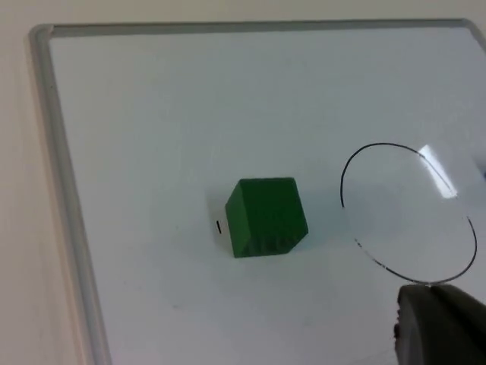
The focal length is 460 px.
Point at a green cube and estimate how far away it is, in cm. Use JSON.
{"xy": [265, 217], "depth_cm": 35.8}
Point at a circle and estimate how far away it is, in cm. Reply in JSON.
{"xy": [406, 214], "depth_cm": 46.7}
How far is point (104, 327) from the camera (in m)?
0.337
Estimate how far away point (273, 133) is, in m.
0.469
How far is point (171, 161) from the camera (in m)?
0.420
